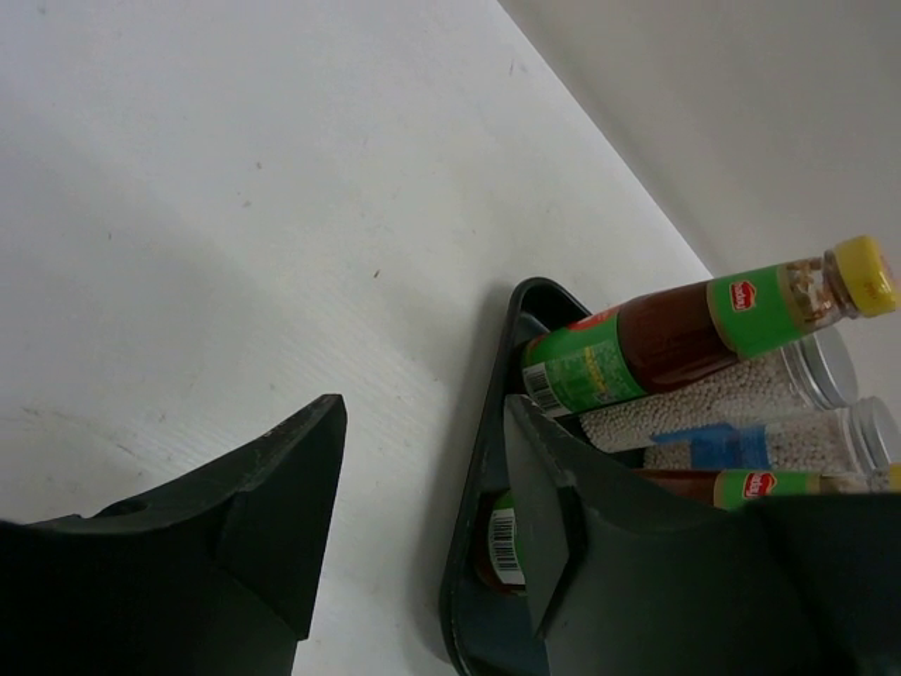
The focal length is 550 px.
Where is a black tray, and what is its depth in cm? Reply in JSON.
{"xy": [489, 640], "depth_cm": 27.0}
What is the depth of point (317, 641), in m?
0.217
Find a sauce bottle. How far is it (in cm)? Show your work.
Location: (655, 344)
Edge pixels: (513, 391), (887, 266)
Size in pixels = sqrt((887 - 513)**2 + (391 - 266)**2) = 394 px
True size ~ 18.3 cm
Depth = focal length * true size / size in pixels = 550 * 18.3 / 394 = 25.5 cm
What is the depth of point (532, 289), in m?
0.350
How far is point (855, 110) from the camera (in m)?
0.495
